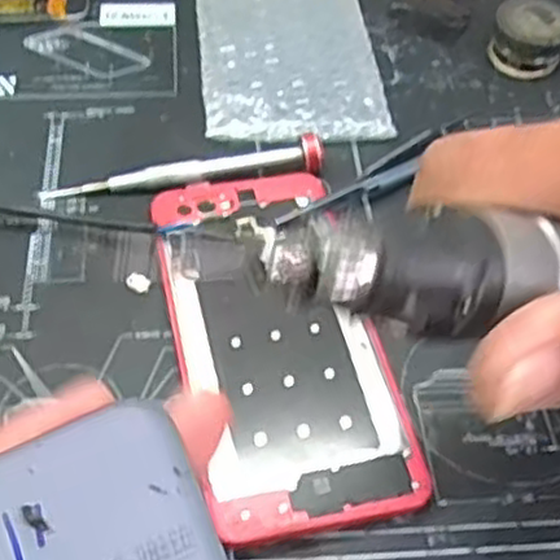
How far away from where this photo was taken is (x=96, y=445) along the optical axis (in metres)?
0.155

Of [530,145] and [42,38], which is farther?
[42,38]

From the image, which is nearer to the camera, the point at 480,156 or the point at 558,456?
the point at 480,156

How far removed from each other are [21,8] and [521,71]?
257mm

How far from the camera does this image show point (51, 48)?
0.418 metres

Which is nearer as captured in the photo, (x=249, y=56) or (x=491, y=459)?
(x=491, y=459)

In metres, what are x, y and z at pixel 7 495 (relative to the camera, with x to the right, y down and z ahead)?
(-0.048, 0.038, 0.146)

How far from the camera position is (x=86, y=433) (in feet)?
0.506

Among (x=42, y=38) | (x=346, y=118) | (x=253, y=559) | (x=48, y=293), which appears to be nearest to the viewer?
(x=253, y=559)

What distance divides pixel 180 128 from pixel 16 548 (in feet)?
0.856

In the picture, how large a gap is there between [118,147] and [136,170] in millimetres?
24

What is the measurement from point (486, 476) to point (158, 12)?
288 mm

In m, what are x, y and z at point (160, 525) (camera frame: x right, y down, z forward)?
(-0.023, 0.046, 0.159)

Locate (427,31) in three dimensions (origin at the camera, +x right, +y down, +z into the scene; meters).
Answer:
(0.077, -0.129, 0.439)

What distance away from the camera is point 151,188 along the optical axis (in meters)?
0.360

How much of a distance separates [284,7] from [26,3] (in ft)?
0.438

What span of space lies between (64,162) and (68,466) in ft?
0.793

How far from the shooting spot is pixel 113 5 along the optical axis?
43.9 cm

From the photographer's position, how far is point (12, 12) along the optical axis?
0.427 m

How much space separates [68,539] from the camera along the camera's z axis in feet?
0.493

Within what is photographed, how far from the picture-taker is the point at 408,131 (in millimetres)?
392

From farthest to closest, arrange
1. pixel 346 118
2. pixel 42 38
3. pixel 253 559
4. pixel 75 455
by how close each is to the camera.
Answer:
pixel 42 38
pixel 346 118
pixel 253 559
pixel 75 455

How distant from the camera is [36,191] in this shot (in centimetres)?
35.8
